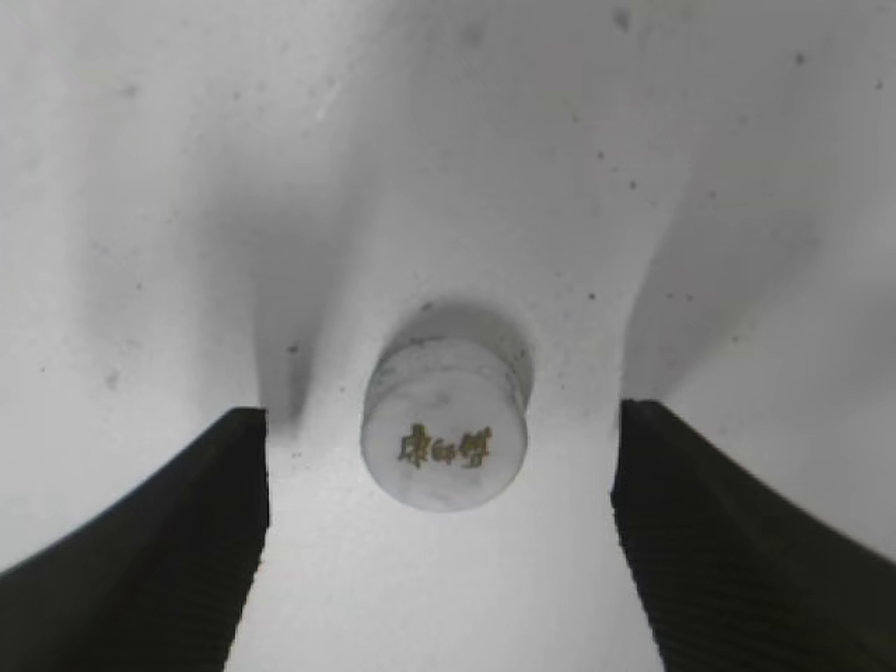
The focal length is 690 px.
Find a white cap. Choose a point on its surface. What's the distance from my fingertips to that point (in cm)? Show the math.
Where the fingertips would meet: pixel (444, 454), depth ≈ 12.1 cm
White cap: pixel (443, 434), depth ≈ 11.0 cm
Forward = object depth - fingertip depth = 11.0 - 12.1 = -1.1 cm
Right of the fingertips ≈ 0.0 cm
Down from the fingertips ≈ -0.5 cm
Total distance = √(forward² + right² + down²) = √((-1.1)² + 0.0² + (-0.5)²) = 1.2 cm
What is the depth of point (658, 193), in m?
0.107
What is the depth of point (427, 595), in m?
0.150
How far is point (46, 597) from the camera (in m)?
0.067
